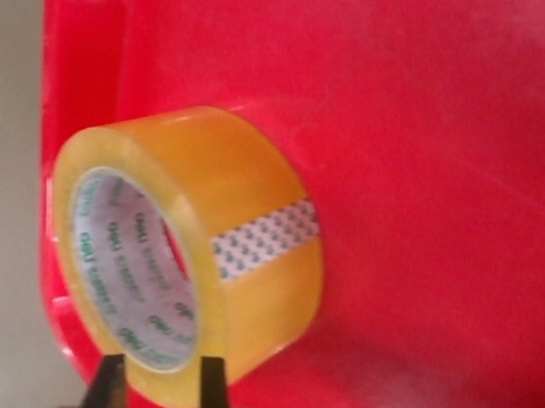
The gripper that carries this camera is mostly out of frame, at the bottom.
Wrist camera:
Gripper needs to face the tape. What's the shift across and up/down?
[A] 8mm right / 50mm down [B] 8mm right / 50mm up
[B] 8mm right / 50mm up
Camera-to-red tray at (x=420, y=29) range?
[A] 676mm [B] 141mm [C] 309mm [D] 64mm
[B] 141mm
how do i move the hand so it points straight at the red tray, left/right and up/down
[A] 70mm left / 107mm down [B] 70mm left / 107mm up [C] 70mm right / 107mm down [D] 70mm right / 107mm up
[D] 70mm right / 107mm up
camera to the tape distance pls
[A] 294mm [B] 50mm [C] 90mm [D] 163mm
[D] 163mm
